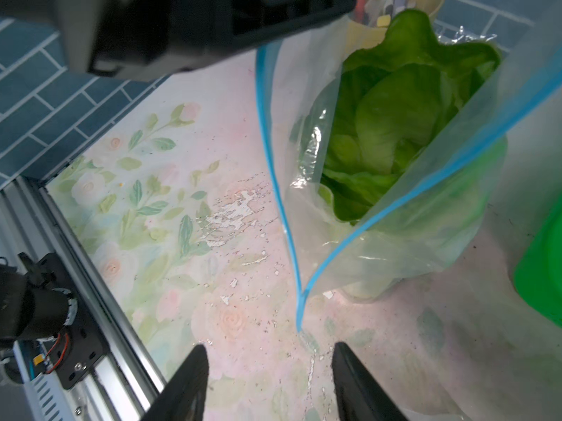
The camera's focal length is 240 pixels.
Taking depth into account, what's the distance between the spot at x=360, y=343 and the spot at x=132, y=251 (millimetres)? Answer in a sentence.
The distance of the spot at x=360, y=343 from the spot at x=132, y=251 is about 363 millimetres.
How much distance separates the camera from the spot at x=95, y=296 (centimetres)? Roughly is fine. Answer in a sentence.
In this image, the depth of the spot at x=95, y=296 is roughly 35 centimetres.
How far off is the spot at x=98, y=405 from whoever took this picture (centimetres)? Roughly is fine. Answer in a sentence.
The range from the camera to the spot at x=98, y=405 is 29 centimetres.
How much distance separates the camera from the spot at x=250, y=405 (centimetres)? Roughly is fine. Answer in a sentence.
Along the camera's viewing axis, the spot at x=250, y=405 is 28 centimetres out.
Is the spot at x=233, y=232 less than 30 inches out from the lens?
yes
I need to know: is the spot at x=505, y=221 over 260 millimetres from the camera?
yes
